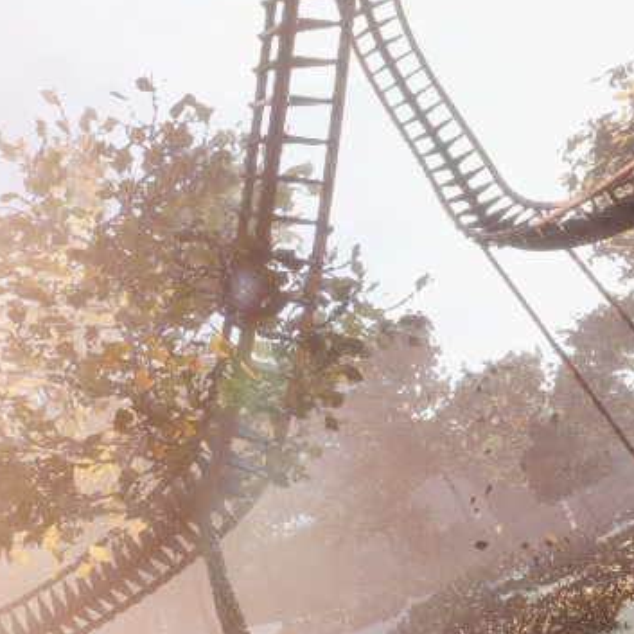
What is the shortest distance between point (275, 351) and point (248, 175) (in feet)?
16.0

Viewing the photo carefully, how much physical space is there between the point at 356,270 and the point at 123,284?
24.1ft

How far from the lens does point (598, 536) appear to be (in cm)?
5112

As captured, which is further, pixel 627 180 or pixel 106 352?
pixel 627 180

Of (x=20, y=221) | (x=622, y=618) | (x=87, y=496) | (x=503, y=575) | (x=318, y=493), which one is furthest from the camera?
(x=318, y=493)

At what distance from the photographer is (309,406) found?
16.5 metres

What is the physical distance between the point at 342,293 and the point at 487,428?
54.7 meters

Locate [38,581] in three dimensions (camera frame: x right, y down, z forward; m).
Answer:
(-25.00, 23.08, 51.88)

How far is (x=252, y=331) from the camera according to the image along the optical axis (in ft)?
43.6

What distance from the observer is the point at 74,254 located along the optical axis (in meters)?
13.1

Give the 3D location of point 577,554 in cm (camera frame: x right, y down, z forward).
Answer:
(1784, 1617, 4652)

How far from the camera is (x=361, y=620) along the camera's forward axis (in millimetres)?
64860

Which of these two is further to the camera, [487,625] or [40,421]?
[487,625]

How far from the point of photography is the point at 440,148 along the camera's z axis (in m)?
23.8

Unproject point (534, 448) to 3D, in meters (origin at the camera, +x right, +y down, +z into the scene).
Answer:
(18.97, 11.18, 57.33)

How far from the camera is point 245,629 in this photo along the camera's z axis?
15715 millimetres

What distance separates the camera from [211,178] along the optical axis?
1774 cm

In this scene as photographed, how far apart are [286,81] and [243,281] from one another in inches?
180

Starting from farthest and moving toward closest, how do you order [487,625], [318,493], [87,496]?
[318,493]
[487,625]
[87,496]

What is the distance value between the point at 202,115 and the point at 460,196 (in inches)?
432

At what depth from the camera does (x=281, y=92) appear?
12.2 m

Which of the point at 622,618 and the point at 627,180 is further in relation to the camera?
the point at 622,618

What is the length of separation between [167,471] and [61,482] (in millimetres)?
2450
